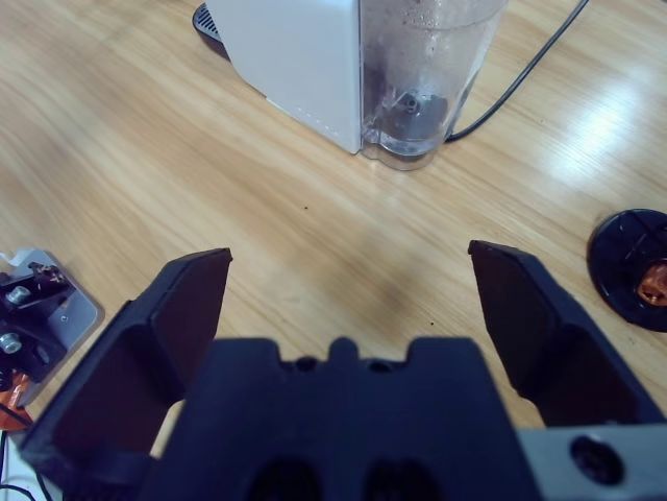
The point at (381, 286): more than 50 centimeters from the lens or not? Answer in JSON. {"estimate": false}
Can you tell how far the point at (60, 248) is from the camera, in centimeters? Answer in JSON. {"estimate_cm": 30.8}
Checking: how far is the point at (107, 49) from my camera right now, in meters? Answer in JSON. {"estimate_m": 0.383}
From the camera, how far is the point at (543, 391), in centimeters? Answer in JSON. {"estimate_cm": 8.2}
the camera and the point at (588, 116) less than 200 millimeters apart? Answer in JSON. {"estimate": false}
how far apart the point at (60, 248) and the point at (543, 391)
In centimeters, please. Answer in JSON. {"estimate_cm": 41.0}
